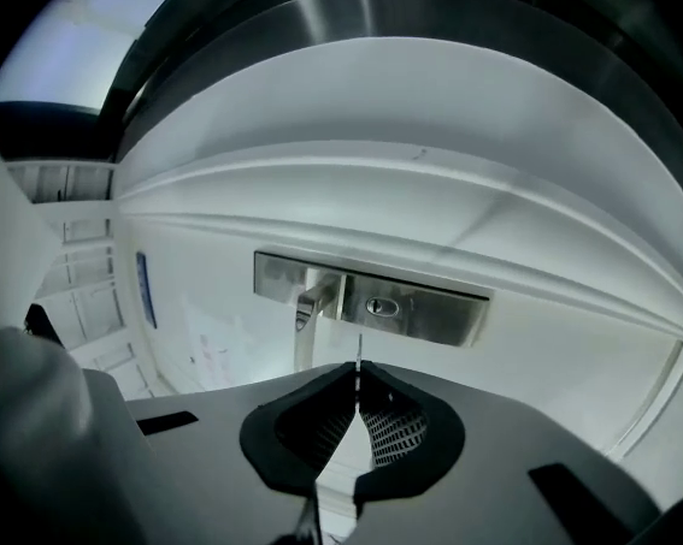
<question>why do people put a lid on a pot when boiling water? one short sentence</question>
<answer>The lid traps heat so the water boils faster.</answer>
<question>How far is pixel (413, 259) beyond pixel (371, 153) as seen from the camera?</question>
<answer>About 2.6 centimeters.</answer>
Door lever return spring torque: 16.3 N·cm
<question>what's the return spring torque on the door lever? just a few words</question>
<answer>16.3 N·cm</answer>
<question>depth of the thin key at pixel (358, 348) relative to pixel (324, 182), how much more</question>
<answer>About 7.0 centimeters.</answer>
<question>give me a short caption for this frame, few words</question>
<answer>Gripper facing a door lock</answer>
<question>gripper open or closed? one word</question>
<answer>Closed</answer>
<question>What is the distance between the camera and the plate at pixel (434, 312)?</question>
<answer>About 19.3 centimeters.</answer>
<question>Pixel (215, 285) is how far from the camera?</question>
<answer>About 32.5 centimeters.</answer>
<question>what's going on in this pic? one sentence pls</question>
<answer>A gripper with black fingertips holds a thin, key-like piece in front of a white door with a metal lever and keyhole plate.</answer>
